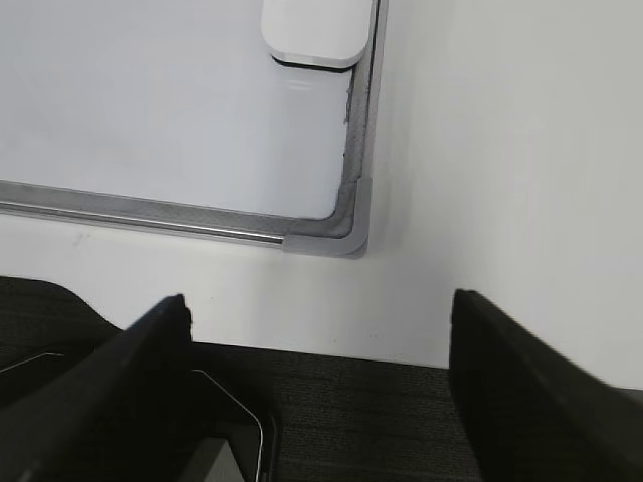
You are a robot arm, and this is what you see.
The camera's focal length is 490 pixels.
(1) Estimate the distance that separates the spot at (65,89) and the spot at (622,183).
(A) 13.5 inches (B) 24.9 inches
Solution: (A) 13.5 inches
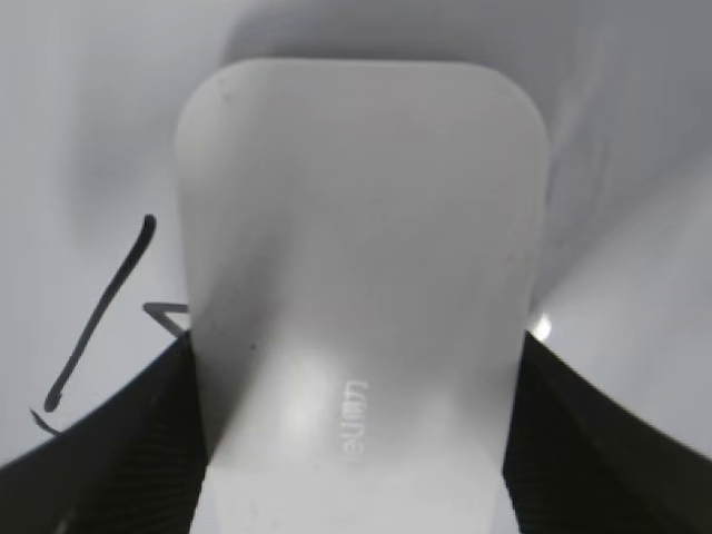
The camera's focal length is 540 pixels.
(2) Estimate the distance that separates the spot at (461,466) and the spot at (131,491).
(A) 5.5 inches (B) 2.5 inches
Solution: (B) 2.5 inches
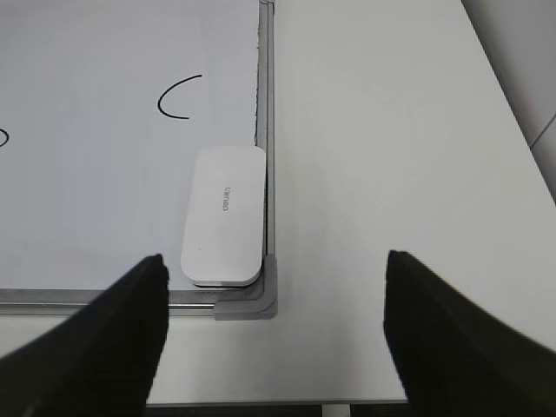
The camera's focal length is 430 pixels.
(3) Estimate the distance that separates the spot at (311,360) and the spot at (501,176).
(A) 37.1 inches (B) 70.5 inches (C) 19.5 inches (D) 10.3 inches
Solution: (D) 10.3 inches
